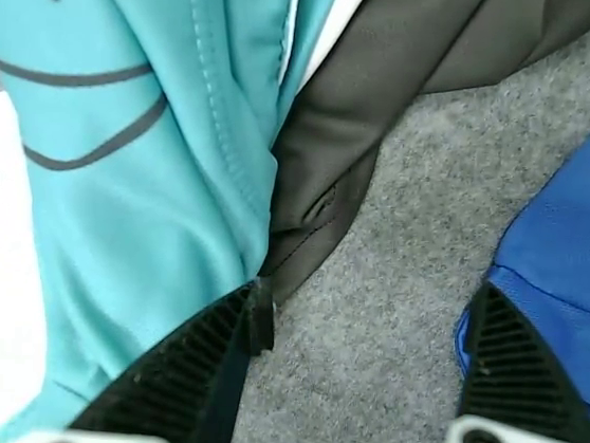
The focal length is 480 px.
> Can you estimate how far the table located at (x=419, y=209) is from pixel (x=286, y=226) in cm?
5.3
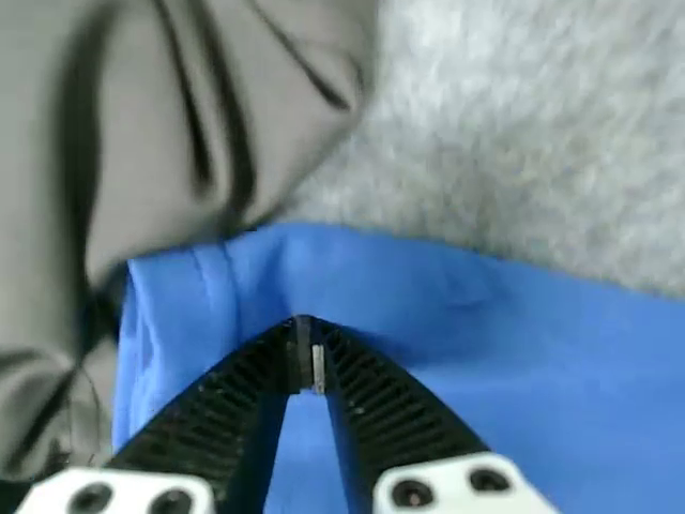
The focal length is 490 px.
> Can you estimate how far pixel (x=234, y=478) is from pixel (x=360, y=344) in cm?
4.4
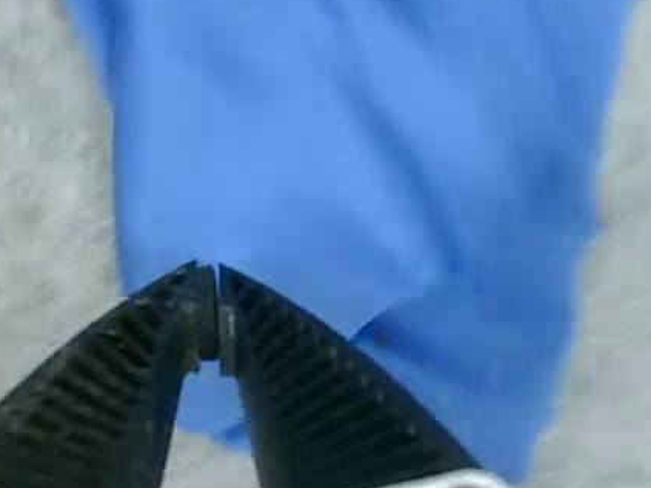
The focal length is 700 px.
> Can you estimate how far the blue shirt located at (x=368, y=60) is from pixel (x=288, y=399) in cm?
8.3
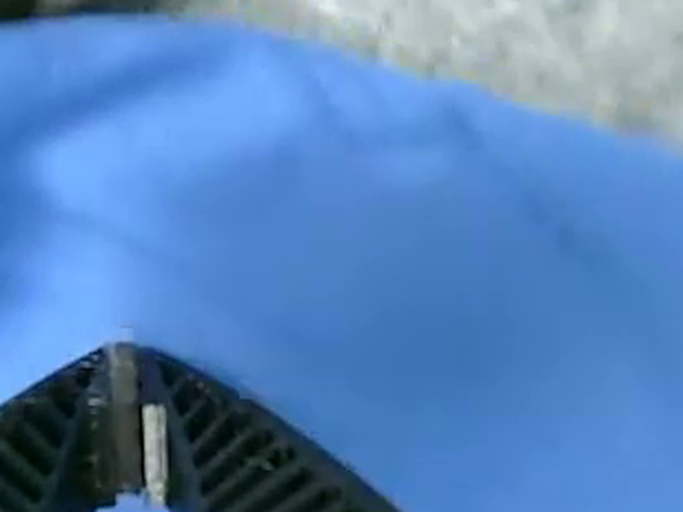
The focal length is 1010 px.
> Can you estimate how far pixel (x=289, y=402) is from pixel (x=670, y=80) in cm?
6.4
